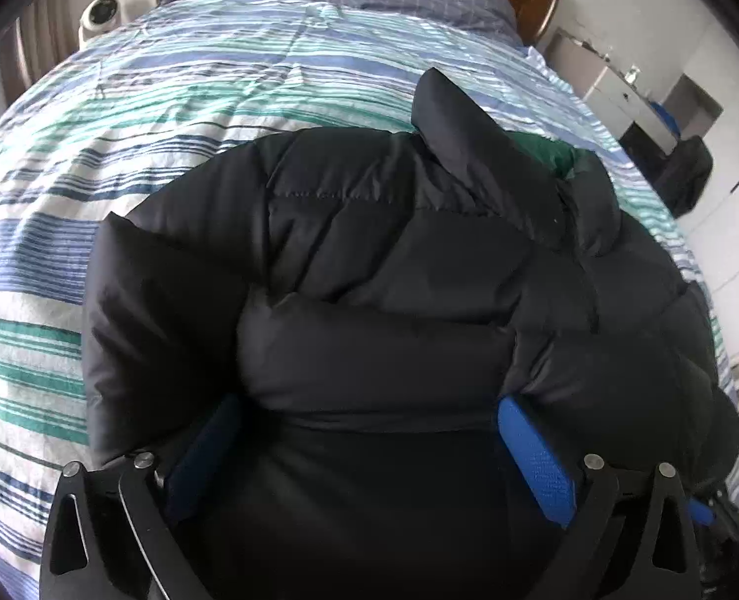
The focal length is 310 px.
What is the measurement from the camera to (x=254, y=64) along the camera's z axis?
0.247 m

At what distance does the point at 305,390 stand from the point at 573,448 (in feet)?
0.278

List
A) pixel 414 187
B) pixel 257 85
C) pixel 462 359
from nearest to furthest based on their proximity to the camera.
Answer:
pixel 462 359 → pixel 414 187 → pixel 257 85

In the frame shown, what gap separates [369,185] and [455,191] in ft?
0.154

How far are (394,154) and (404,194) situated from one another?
0.029 meters

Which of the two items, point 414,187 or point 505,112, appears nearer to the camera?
point 414,187

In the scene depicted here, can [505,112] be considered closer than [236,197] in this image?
No

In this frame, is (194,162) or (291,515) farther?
(194,162)

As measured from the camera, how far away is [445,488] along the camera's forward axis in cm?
8.5

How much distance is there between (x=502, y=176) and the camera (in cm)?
15.1

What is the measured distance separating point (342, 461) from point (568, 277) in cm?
14.9

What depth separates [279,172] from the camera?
119 millimetres

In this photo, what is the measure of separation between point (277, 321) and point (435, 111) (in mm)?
148

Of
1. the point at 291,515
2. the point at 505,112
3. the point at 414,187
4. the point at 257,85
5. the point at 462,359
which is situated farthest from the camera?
the point at 505,112

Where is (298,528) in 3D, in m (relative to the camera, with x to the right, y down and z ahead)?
(-0.021, 0.067, 0.070)

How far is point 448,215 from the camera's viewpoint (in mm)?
137

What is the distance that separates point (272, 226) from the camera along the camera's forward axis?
4.26 inches

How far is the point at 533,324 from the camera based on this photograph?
12.1cm

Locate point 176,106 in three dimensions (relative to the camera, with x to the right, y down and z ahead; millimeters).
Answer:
(-155, -158, 174)

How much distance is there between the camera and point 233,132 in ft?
0.551

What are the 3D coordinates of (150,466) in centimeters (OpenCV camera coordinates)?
(-5.7, 4.3, 5.5)

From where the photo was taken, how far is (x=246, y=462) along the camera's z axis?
8.6cm

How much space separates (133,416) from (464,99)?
0.226 meters
